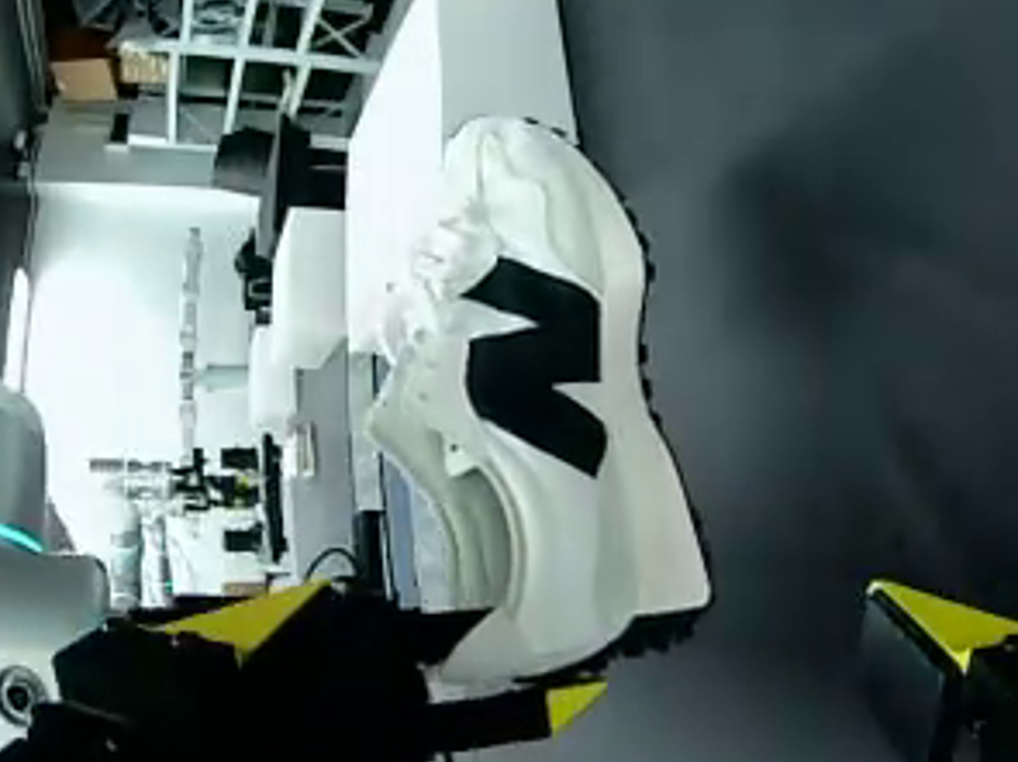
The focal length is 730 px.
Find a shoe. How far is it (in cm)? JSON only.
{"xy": [509, 415], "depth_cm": 29.4}
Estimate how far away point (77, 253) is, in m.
4.016
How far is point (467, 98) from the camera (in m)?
0.616
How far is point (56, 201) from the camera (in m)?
4.018
